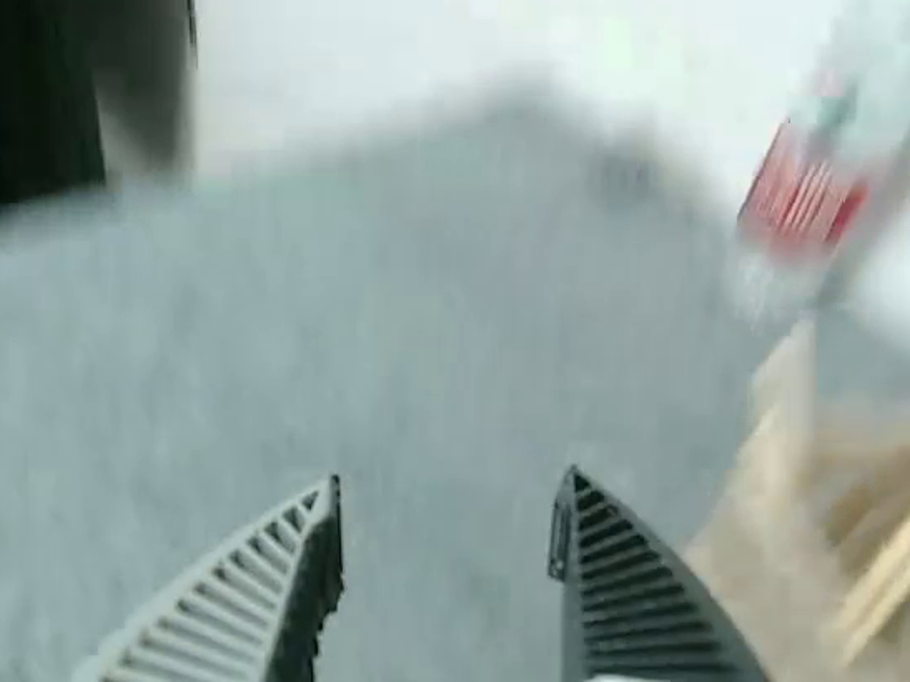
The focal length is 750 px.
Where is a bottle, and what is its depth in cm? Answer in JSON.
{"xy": [874, 88], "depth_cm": 41.2}
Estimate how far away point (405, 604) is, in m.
0.263
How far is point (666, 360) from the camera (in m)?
0.386
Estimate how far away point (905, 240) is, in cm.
45.6
